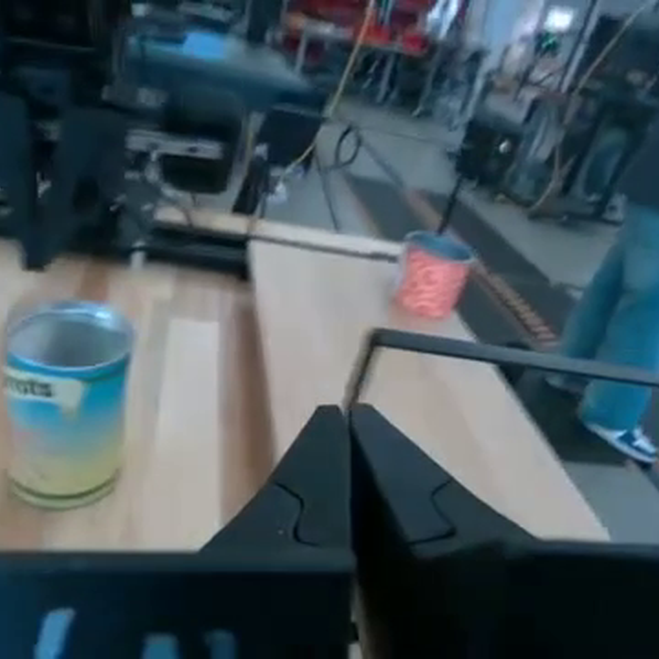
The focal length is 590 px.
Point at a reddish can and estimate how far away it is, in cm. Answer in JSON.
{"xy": [434, 275], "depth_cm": 53.2}
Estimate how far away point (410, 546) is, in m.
0.061
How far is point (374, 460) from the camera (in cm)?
7.9
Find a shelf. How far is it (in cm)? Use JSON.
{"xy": [390, 367], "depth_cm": 45.9}
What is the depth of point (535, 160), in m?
4.187
